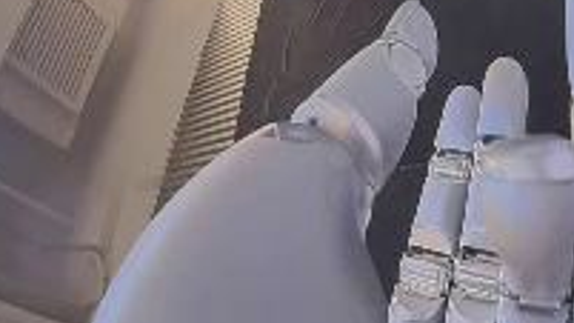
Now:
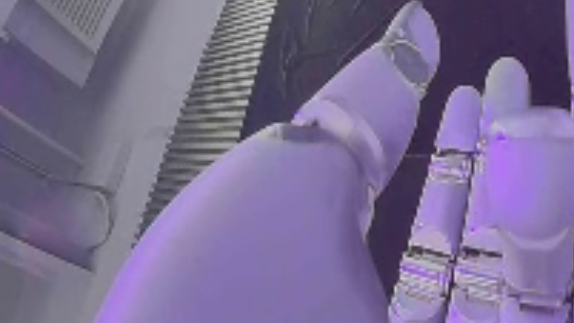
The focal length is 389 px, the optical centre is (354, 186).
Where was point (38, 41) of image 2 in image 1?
[21, 108]
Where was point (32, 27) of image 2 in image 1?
[14, 94]
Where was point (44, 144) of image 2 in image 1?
[33, 209]
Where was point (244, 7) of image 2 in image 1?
[221, 51]
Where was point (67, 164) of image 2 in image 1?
[57, 227]
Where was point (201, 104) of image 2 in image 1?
[186, 150]
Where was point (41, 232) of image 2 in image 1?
[37, 298]
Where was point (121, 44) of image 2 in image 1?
[103, 103]
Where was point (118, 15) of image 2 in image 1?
[98, 75]
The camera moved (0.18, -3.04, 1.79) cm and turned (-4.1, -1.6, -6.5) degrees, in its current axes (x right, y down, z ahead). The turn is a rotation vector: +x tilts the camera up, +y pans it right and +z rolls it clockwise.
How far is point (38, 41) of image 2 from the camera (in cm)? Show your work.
Match in image 1: (21, 108)
Lens distortion: too large to triangulate
Depth by eye: about 153.3 cm
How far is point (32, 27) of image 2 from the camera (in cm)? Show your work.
Match in image 1: (14, 94)
Lens distortion: too large to triangulate
Depth by eye: about 150.0 cm
